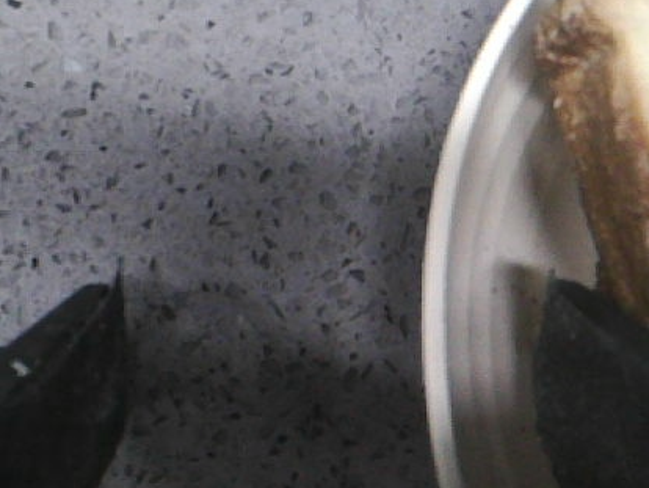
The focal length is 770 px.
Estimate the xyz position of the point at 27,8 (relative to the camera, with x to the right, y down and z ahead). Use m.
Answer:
(-0.052, -0.041, 0.132)

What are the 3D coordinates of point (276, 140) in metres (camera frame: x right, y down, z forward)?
(-0.009, -0.019, 0.137)

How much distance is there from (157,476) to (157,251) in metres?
0.035

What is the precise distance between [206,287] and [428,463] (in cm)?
4.8

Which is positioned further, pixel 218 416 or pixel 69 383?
pixel 218 416

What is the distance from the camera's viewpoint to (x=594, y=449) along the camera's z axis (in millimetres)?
99

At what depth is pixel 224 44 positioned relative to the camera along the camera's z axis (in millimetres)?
138

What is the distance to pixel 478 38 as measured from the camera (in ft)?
0.486

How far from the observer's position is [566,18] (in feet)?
0.390

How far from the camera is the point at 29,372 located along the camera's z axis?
86mm

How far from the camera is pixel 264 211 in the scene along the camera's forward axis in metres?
0.135

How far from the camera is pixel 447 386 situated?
112mm

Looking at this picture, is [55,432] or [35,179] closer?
[55,432]

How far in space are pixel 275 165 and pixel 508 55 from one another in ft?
0.146

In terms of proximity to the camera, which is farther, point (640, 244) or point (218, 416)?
point (218, 416)

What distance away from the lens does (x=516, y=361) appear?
0.446 ft

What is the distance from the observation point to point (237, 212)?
5.29 inches

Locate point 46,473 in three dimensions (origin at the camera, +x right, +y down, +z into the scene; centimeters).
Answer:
(-3.1, 2.6, 9.1)

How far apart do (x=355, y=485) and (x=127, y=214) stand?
0.059 metres

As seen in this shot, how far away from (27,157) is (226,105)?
3.5cm
